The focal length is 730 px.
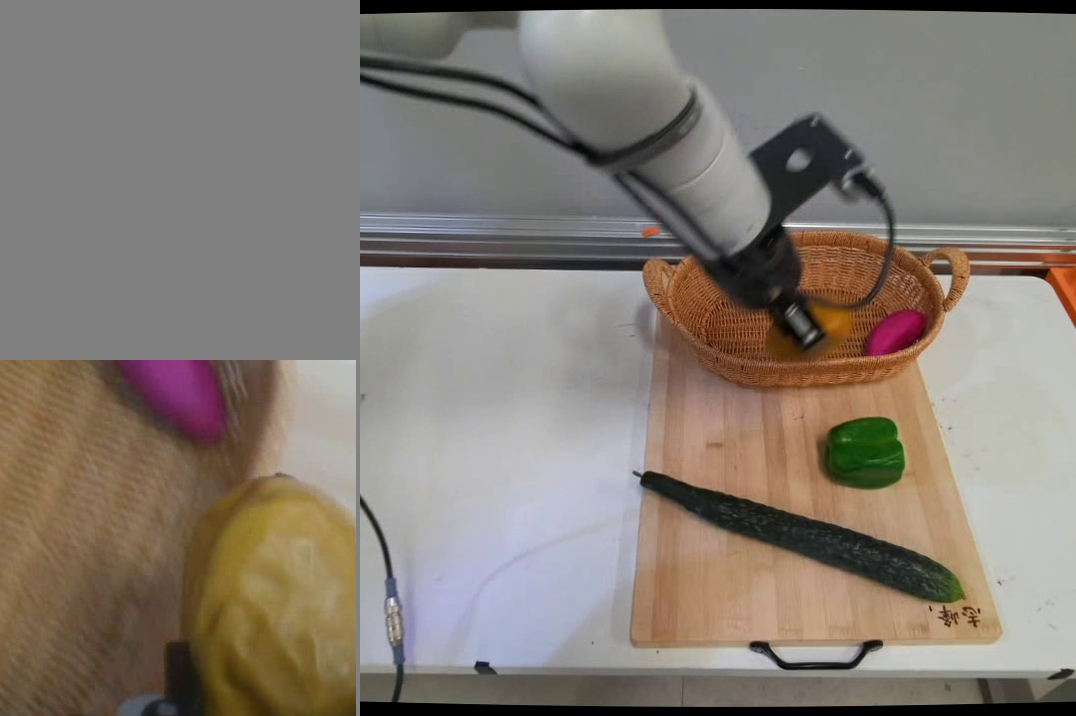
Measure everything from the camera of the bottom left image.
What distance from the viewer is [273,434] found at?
313mm

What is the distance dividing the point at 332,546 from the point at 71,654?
0.223m

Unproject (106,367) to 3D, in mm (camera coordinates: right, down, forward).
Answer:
(-39, -92, 393)

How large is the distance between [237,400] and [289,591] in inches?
8.58

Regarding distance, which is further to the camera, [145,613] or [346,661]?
[145,613]

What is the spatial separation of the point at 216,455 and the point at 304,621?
0.225 metres

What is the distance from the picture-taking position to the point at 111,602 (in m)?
0.364

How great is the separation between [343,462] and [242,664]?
0.242 metres

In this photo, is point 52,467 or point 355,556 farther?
point 52,467

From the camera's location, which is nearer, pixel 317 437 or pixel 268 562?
pixel 268 562

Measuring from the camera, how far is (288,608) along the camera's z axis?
0.509ft

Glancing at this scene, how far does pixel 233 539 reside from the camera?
0.532 ft

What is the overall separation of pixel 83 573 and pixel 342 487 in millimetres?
138

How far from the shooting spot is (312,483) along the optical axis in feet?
1.225

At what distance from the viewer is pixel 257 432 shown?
0.325 meters

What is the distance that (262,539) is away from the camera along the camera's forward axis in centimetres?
16.0

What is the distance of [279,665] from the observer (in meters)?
0.153

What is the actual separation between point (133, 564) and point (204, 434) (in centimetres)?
7.5

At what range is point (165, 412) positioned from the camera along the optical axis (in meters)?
0.371

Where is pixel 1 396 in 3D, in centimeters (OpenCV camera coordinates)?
(-9.6, -7.7, 39.4)

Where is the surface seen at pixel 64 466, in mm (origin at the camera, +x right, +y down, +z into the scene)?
(-60, -38, 381)
